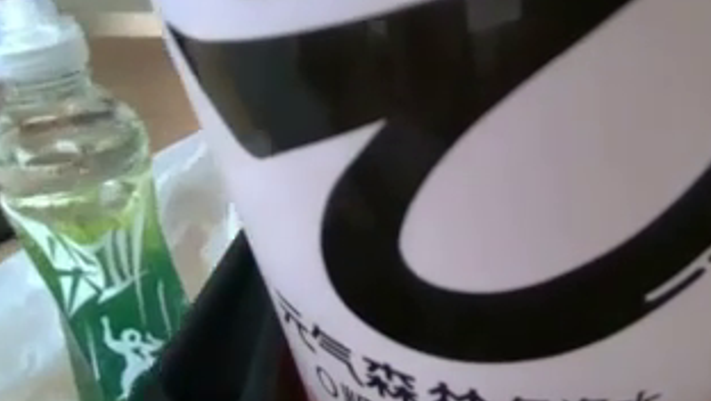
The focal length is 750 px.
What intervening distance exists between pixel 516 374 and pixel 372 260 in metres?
0.017

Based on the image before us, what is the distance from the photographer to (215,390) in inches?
3.45

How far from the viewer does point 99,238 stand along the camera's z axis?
1.128 feet

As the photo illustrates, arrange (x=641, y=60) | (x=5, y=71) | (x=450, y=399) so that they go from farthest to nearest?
1. (x=5, y=71)
2. (x=450, y=399)
3. (x=641, y=60)

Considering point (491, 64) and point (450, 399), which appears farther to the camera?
point (450, 399)

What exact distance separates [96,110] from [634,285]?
1.030 ft

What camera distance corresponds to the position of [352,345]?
0.072 metres

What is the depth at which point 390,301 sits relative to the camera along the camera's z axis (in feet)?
0.212

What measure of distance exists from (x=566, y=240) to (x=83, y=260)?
32.1 cm

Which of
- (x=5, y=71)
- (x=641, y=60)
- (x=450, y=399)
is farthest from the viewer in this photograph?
(x=5, y=71)

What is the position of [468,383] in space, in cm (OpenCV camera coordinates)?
(1.1, 1.7, 6.8)

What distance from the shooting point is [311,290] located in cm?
7.0

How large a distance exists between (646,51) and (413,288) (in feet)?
0.090

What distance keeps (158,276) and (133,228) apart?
1.22 inches

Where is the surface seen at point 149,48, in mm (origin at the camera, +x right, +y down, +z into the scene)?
(-188, -140, 726)

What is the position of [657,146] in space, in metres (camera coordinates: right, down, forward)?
(0.021, -0.004, 0.050)

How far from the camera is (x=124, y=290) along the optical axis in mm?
359

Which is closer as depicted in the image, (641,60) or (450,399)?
(641,60)

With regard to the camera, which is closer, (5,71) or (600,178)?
(600,178)

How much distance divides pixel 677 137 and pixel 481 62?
0.015m

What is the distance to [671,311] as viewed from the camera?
0.060 m

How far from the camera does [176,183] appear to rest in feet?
1.404

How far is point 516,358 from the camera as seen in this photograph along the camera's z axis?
0.212ft
